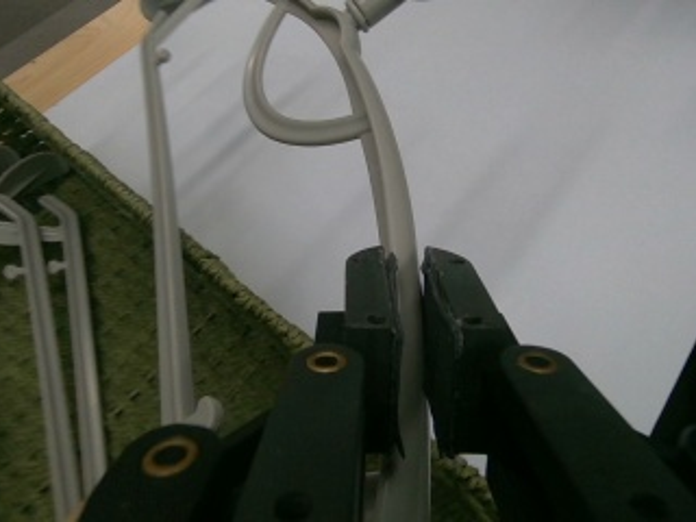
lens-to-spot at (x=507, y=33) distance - 41.2 cm.
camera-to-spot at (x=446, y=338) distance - 8.1 cm.
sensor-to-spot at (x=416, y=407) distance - 9.1 cm.
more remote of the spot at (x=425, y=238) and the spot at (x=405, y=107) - The spot at (x=405, y=107).
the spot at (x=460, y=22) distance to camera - 42.1 cm.
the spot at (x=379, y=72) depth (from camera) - 39.8 cm.
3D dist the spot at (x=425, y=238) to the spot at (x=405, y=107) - 12.1 cm.
